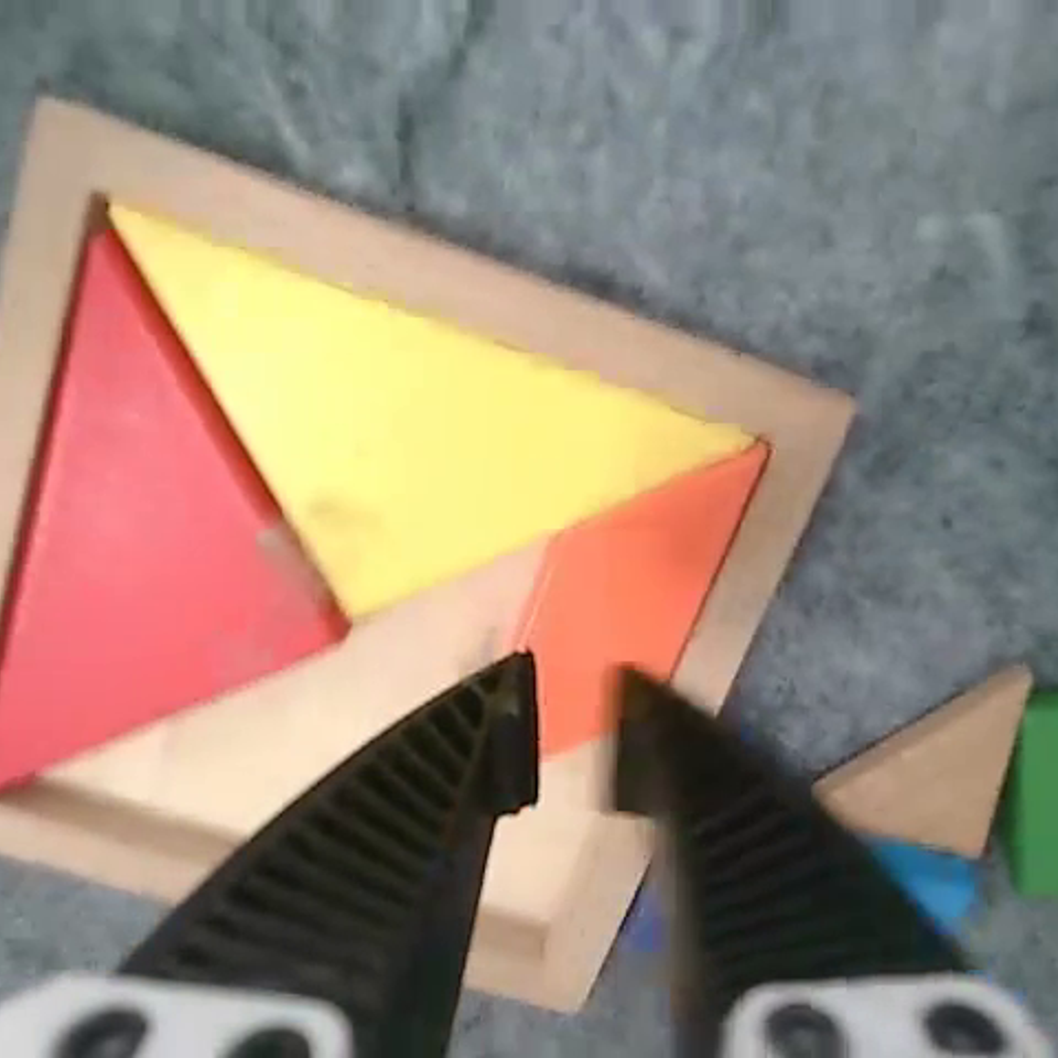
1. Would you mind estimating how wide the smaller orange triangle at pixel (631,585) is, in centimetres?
2.6 cm
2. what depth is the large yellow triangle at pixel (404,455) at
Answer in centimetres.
15.1 cm
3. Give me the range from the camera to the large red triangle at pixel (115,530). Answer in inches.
6.1 in
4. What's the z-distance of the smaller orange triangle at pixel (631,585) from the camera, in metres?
0.158 m
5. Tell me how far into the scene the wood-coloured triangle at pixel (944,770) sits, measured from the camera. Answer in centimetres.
17.0 cm
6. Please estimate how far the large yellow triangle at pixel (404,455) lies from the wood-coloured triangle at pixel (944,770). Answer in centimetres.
10.4 cm
